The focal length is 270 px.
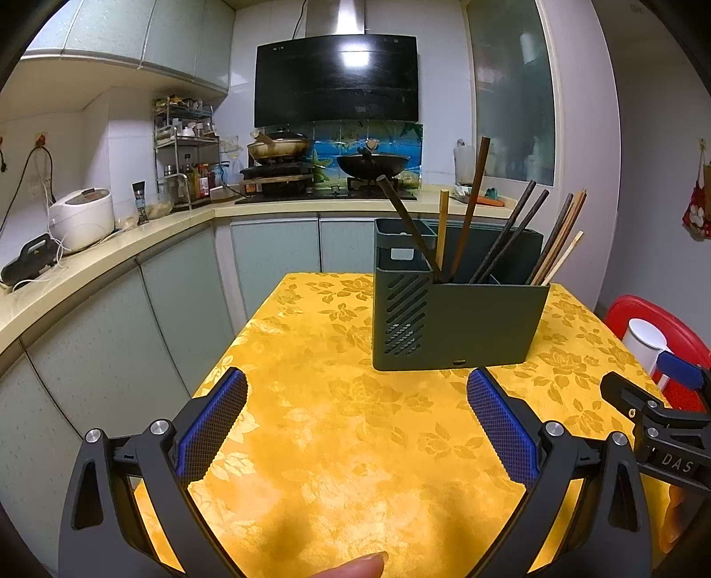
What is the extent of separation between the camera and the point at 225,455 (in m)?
0.198

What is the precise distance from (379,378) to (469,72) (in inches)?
65.39

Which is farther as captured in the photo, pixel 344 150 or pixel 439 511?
pixel 344 150

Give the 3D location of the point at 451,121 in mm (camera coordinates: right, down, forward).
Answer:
(527, -946, 1212)

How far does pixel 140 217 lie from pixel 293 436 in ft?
3.640

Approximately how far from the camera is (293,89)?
107.0cm

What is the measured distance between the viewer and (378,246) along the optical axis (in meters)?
0.253

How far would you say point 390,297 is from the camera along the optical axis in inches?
10.65

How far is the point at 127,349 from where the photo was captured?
1.731 feet

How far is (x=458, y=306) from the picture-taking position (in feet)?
0.886

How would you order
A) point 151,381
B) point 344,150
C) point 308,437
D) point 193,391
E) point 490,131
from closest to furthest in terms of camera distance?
point 308,437 → point 151,381 → point 193,391 → point 490,131 → point 344,150

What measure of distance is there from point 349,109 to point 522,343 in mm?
1300

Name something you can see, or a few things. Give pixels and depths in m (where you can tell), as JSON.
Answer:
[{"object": "dark green utensil holder", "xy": [458, 325], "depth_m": 0.281}, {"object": "rice cooker", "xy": [80, 218]}, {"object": "curved kitchen counter", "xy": [89, 267]}, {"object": "yellow floral tablecloth", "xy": [356, 427], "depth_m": 0.240}]

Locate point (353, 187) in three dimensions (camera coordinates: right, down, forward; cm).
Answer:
(-0.4, -48.8, 118.0)

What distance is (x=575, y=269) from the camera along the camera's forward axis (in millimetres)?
694

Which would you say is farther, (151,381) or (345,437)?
(151,381)

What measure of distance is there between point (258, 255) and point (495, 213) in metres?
0.931

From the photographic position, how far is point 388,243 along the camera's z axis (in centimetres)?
24.7
